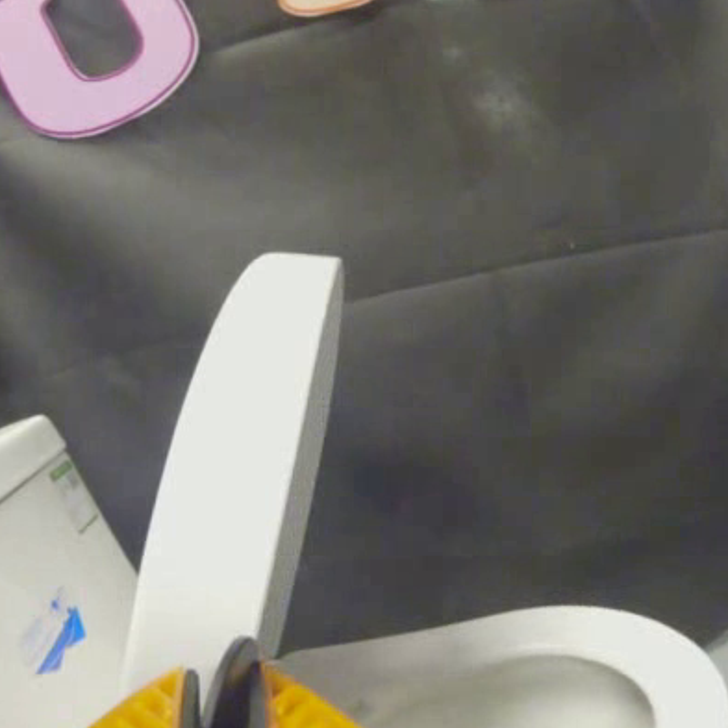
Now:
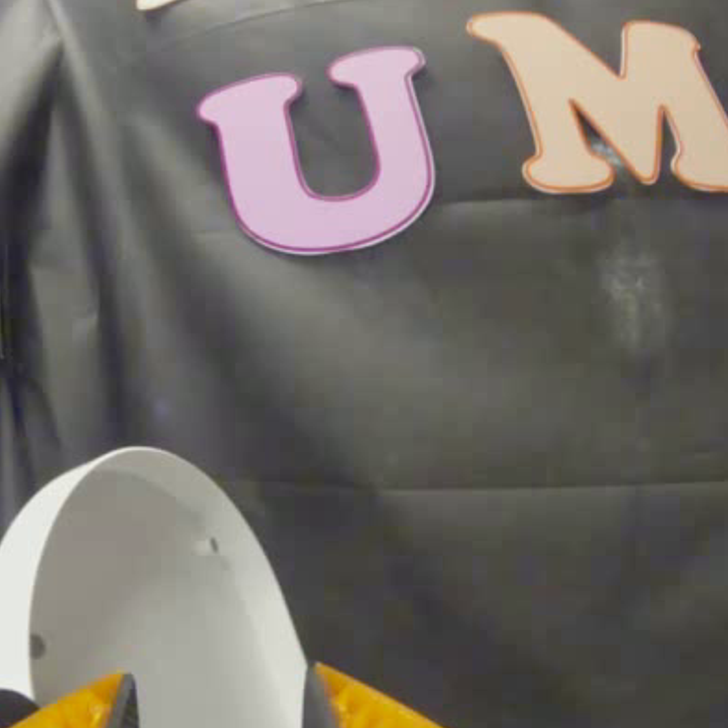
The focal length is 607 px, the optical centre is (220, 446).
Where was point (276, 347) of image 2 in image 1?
[92, 227]
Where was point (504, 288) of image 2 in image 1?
[292, 114]
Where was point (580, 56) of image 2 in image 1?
out of view
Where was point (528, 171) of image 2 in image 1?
[285, 1]
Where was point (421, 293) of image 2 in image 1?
[214, 138]
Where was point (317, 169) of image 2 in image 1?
[85, 55]
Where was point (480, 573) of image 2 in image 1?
[356, 395]
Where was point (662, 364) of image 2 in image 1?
[481, 151]
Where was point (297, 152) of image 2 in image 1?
[63, 47]
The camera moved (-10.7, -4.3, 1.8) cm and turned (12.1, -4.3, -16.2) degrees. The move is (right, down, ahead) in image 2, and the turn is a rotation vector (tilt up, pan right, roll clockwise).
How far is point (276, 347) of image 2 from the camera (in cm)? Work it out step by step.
Same point in image 1: (92, 227)
Lens distortion: too large to triangulate
Depth by eye ≈ 76.7 cm
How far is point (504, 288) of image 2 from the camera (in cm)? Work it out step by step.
Same point in image 1: (292, 114)
Lens distortion: too large to triangulate
Depth by eye ≈ 64.2 cm
